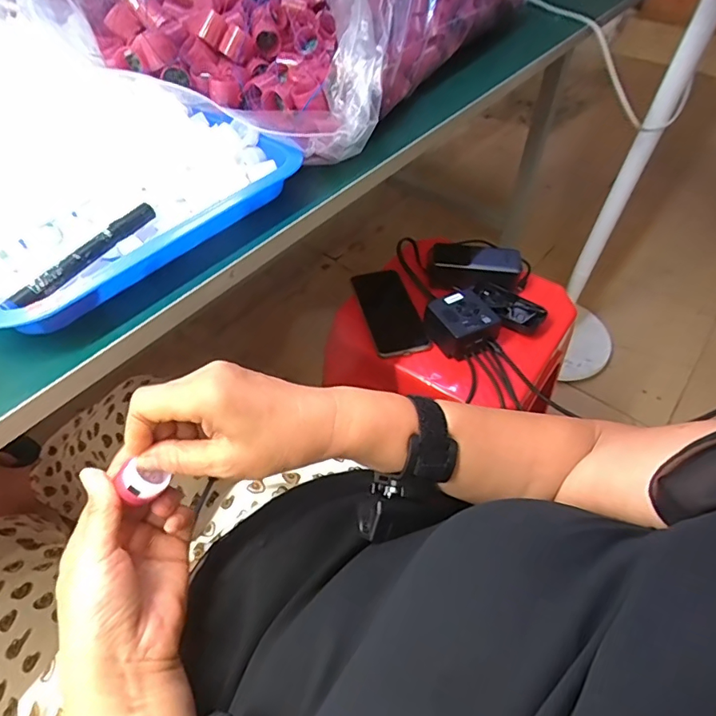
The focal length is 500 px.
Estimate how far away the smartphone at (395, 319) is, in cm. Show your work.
Edge pixels: (375, 271), (406, 354)
Physical span across the view ≈ 12.5 cm
Span in the image = √((406 − 375)² + (354 − 271)²) = 89 px
Distance from the camera = focal length × physical span ÷ span in the image = 500 × 12.5 ÷ 89 = 70.2 cm
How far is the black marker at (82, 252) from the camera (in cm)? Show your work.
Edge pixels: (13, 307), (152, 207)
Physical span across the view ≈ 12.5 cm
Span in the image = √((152 − 13)² + (307 − 207)²) = 171 px
Distance from the camera = focal length × physical span ÷ span in the image = 500 × 12.5 ÷ 171 = 36.5 cm
